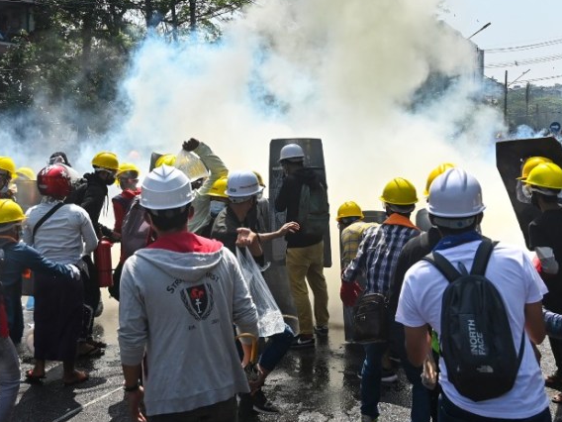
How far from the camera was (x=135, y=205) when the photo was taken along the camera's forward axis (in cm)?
627

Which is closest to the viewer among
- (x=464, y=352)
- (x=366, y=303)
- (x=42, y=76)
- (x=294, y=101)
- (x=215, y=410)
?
(x=464, y=352)

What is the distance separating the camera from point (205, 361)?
3019 millimetres

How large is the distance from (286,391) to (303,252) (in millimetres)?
1563

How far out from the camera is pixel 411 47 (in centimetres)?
2135

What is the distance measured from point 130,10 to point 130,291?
1074 inches

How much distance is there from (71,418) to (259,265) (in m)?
1.87

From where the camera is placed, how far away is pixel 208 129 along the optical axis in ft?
73.1

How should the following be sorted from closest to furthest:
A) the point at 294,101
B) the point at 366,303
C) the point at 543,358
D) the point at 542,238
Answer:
1. the point at 366,303
2. the point at 542,238
3. the point at 543,358
4. the point at 294,101

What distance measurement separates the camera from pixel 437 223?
2.81m

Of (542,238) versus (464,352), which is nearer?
(464,352)

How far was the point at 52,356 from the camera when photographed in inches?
233

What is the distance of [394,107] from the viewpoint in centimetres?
2193

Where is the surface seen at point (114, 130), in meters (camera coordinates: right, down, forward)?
(-6.33, -3.07, 27.72)

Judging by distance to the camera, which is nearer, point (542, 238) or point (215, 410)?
point (215, 410)

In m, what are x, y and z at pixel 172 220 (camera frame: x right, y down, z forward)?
(-0.45, 0.04, 3.05)

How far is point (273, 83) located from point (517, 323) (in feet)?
67.9

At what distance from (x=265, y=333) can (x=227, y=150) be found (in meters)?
15.8

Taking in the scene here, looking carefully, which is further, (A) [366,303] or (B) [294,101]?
(B) [294,101]

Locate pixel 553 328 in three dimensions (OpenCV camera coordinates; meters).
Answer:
(1.18, 0.51, 3.11)

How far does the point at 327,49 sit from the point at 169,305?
1932 cm

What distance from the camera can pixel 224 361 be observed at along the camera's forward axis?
3083mm

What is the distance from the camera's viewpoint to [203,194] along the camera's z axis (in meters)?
6.43
